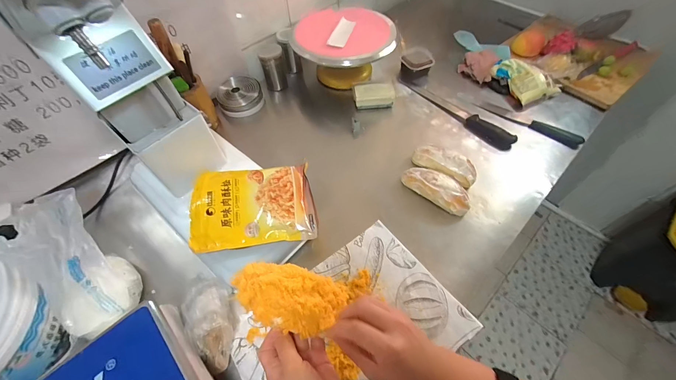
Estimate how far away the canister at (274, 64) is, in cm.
85.1
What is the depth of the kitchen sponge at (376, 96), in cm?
79.8
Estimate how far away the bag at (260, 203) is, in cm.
55.4
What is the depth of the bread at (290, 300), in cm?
35.6
